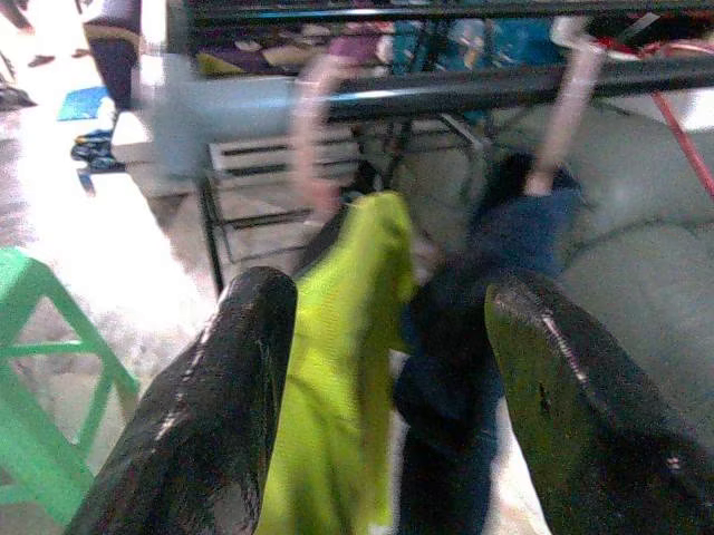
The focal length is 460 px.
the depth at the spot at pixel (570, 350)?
6.7 cm
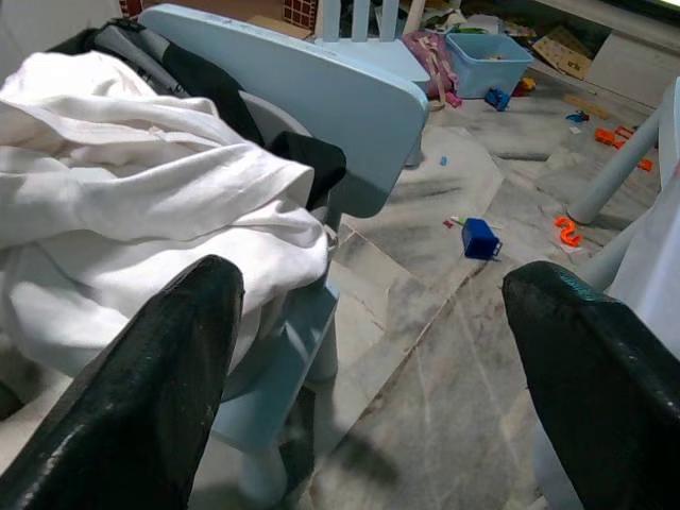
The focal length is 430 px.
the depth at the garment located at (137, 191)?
28.9 cm
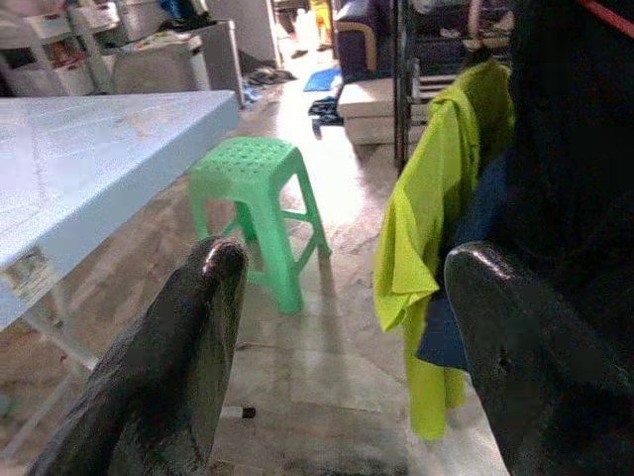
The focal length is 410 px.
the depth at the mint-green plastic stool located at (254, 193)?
99.8 cm
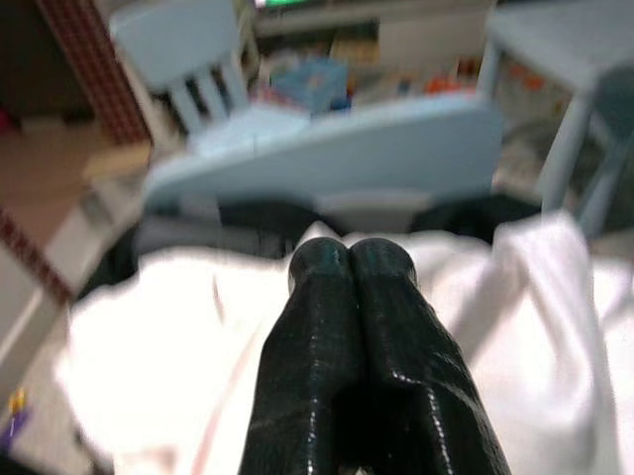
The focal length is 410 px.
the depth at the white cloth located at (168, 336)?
25.2 cm
